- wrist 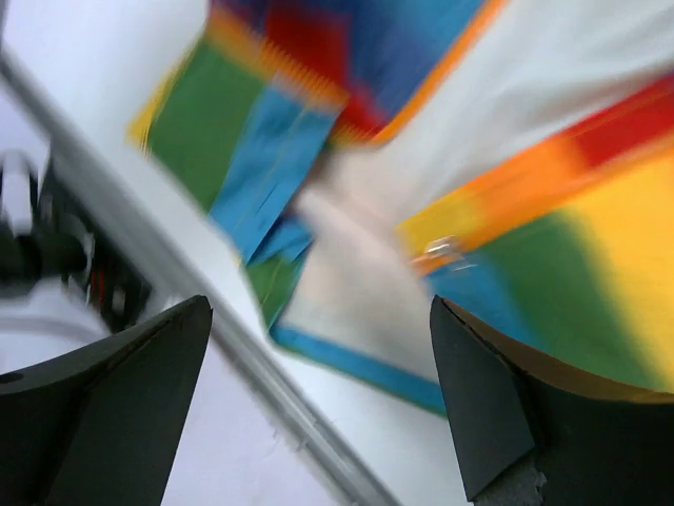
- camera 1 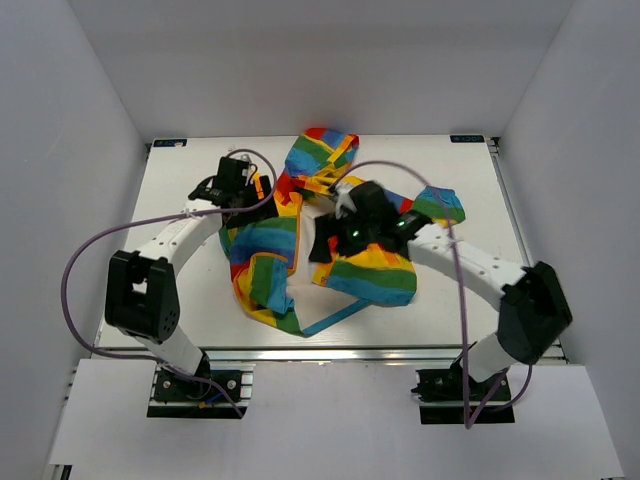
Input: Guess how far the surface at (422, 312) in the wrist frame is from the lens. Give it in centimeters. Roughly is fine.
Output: 28 centimeters
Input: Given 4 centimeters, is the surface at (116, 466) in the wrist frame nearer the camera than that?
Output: no
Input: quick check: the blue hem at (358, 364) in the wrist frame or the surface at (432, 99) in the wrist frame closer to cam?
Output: the surface at (432, 99) in the wrist frame
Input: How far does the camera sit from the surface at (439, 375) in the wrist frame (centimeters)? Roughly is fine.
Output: 14 centimeters
